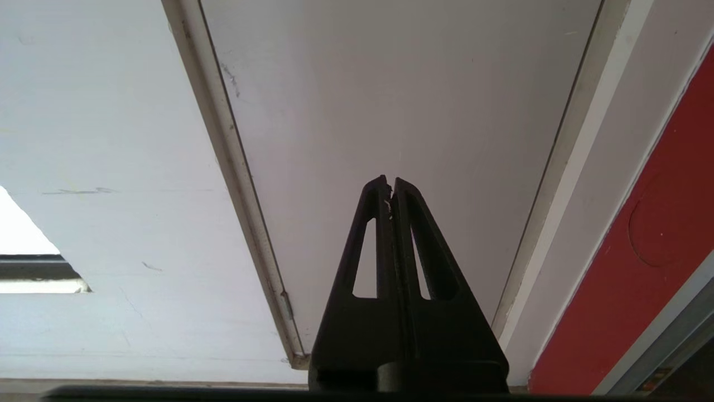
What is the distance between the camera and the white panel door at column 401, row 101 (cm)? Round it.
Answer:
54 centimeters.
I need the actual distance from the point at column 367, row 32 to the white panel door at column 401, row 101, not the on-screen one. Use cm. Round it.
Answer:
11 centimeters.
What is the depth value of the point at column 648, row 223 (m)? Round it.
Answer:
0.54 meters.
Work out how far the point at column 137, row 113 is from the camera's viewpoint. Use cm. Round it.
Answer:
54 centimeters.
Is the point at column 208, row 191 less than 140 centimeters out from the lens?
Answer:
Yes.
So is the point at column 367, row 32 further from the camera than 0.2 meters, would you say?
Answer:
Yes.
